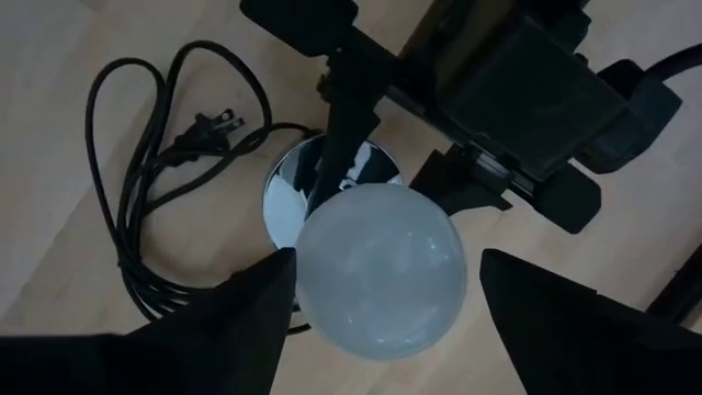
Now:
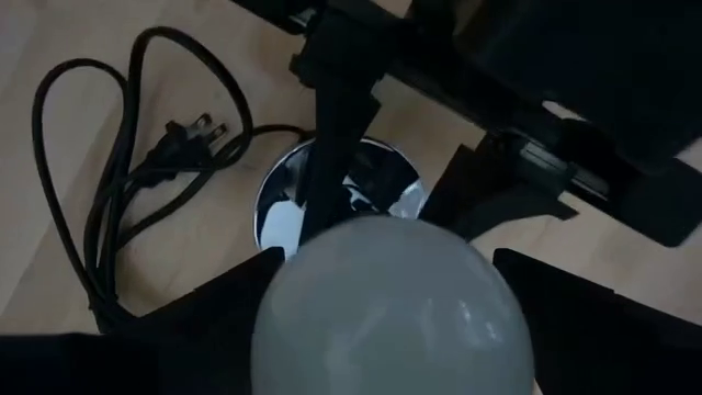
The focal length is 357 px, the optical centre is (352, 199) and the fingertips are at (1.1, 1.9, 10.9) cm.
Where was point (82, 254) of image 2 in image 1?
[116, 216]
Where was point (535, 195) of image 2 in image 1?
[485, 192]
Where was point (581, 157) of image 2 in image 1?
[515, 167]
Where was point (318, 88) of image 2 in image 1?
[333, 103]
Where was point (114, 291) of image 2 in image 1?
[139, 252]
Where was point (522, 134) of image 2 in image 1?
[478, 146]
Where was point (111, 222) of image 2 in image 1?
[141, 192]
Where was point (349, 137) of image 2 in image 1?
[355, 142]
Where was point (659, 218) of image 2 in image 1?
[565, 214]
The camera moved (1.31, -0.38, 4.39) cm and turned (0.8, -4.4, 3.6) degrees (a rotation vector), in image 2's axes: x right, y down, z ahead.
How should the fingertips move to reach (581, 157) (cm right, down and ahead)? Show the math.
In image 1: (515, 167)
Lens distortion: small
With the camera's turn undone = (515, 167) rotated by (-0.8, 4.4, -3.6) degrees = (547, 159)
Disparity in x = 547 - 581 = -34 px
Pixels from centre = 547 - 352 = 195 px
Depth = (focal length * move right - pixels from centre * move ahead) / disparity = (357 * 1.31 - 195 * 4.39) / (-34) = (467.67 - 856.05) / (-34) = -388.38 / (-34) = 11.4 cm
Right of the camera = (x - centre x) * depth / focal length = (581 - 352) * 11.4 / 357 = 7.3 cm
Down from the camera = (y - centre y) * depth / focal length = (157 - 199) * 11.4 / 357 = -1.3 cm
From the fingertips = (right, down, depth) - fingertips = (7.3, -1.3, 11.4) - (1.1, 1.9, 10.9) = (6.2, -3.2, 0.5) cm
Would the fingertips close on that exact spot? no
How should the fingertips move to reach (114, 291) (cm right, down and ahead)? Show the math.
In image 1: (139, 252)
Lens distortion: small
With the camera's turn undone = (139, 252) rotated by (-0.8, 4.4, -3.6) degrees = (178, 267)
Disparity in x = 178 - 114 = 64 px
Pixels from centre = 178 - 352 = -174 px
Depth = (focal length * move right - pixels from centre * move ahead) / disparity = (357 * 1.31 - (-174) * 4.39) / 64 = (467.67 - (-763.86)) / 64 = 1231.53 / 64 = 19.2 cm
Right of the camera ~ -13.0 cm
Down from the camera ~ 5.0 cm
From the fingertips = (right, down, depth) - fingertips = (-13.0, 5.0, 19.2) - (1.1, 1.9, 10.9) = (-14.1, 3.1, 8.3) cm
Would the fingertips close on that exact spot? no
